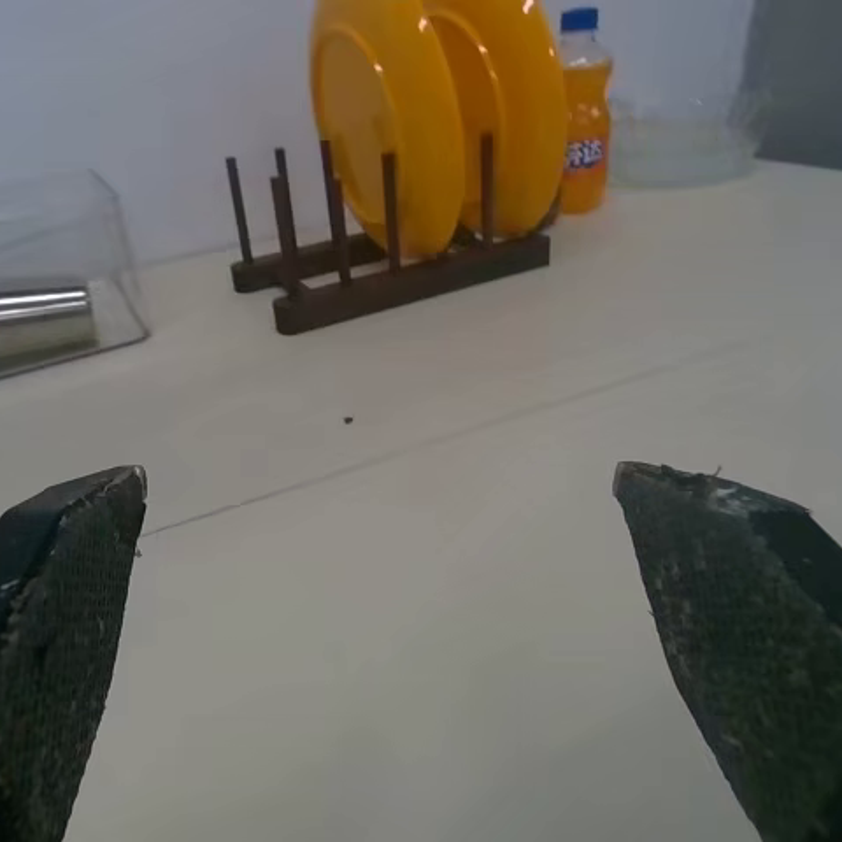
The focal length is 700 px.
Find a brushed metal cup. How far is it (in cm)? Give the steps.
Pixel: (9, 323)
Edge pixels: (11, 280), (13, 366)
Size in the image = √((13 - 11)² + (366 - 280)²) = 86 px
Actual size ≈ 5.4 cm
Distance = focal length × actual size / size in the image = 700 × 5.4 / 86 = 44.0 cm
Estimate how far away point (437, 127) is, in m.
0.385
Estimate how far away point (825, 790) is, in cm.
6.1
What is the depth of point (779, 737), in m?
0.067
